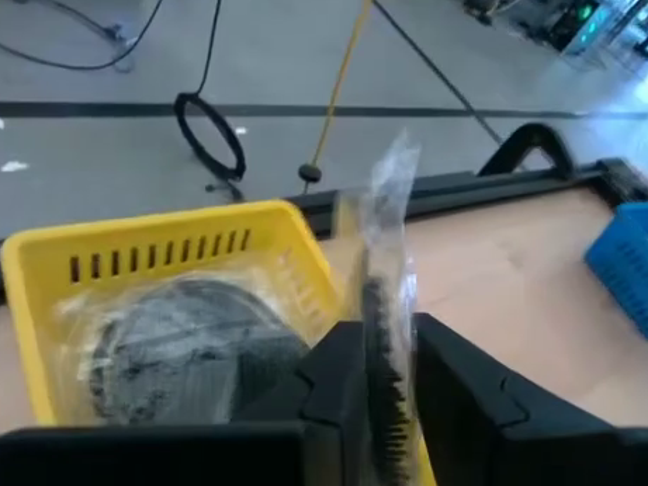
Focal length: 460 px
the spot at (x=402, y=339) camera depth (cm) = 9.8
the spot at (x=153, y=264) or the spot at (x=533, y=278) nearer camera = spot at (x=153, y=264)
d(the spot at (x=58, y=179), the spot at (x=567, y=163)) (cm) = 118.0
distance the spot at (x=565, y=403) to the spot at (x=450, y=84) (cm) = 286.9
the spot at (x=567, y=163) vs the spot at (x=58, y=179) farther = spot at (x=58, y=179)
